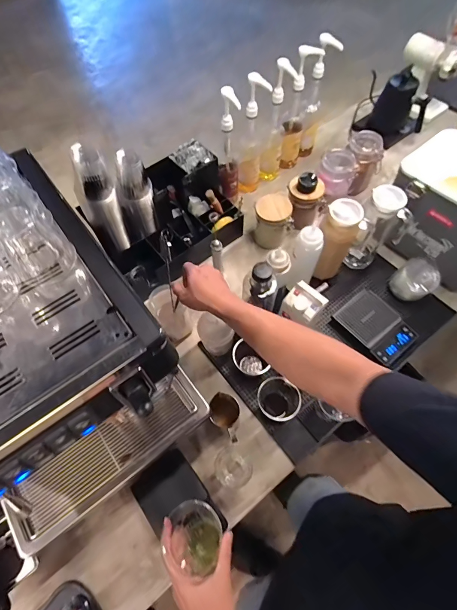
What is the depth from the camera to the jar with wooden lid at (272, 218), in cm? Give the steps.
Edges: (273, 193), (271, 249)
True span parallel to the image plane ~ 17.2 cm
Apparent span = sqrt((273 - 271)**2 + (249 - 193)**2) = 56 px
Focal length ~ 330 px
Distance = focal length * true span / apparent span = 330 * 17.2 / 56 = 101.4 cm
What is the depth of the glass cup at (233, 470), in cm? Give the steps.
Edges: (217, 453), (245, 484)
True span parallel to the image plane ~ 9.2 cm
Apparent span = sqrt((245 - 217)**2 + (484 - 453)**2) = 42 px
Distance = focal length * true span / apparent span = 330 * 9.2 / 42 = 72.3 cm
